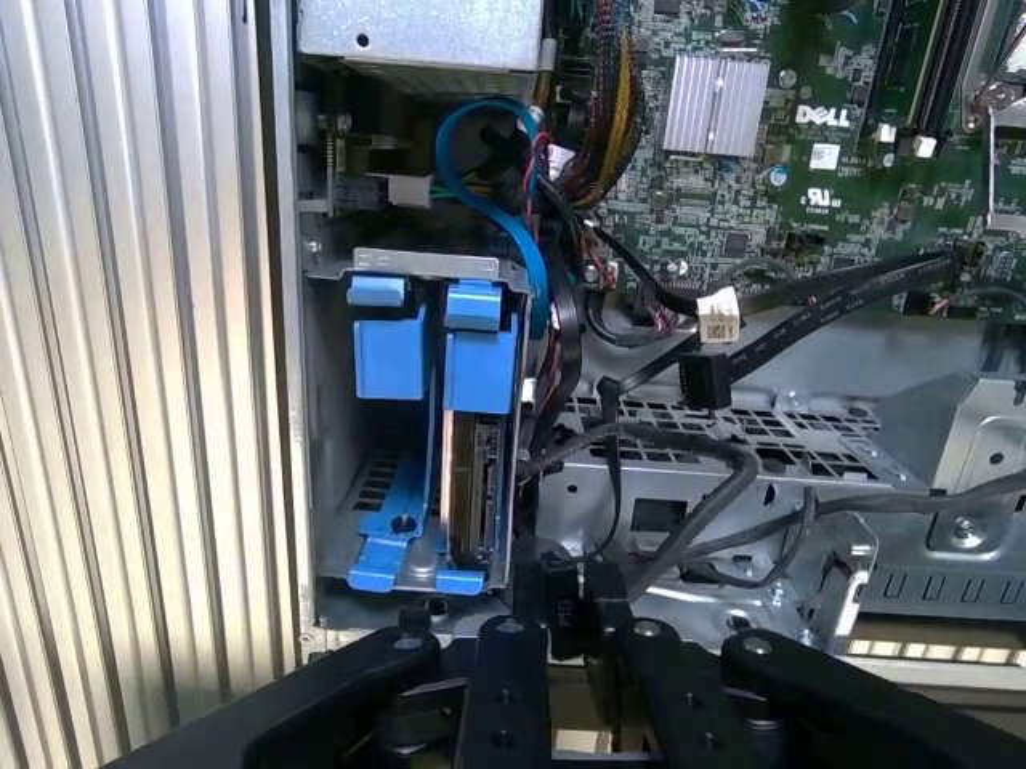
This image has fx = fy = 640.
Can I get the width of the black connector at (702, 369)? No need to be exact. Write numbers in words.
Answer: Twelve millimetres
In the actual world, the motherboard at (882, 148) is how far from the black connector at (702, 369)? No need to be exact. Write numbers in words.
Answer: Two hundred twenty-five millimetres
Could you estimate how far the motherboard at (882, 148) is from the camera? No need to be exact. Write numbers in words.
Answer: Three hundred three millimetres
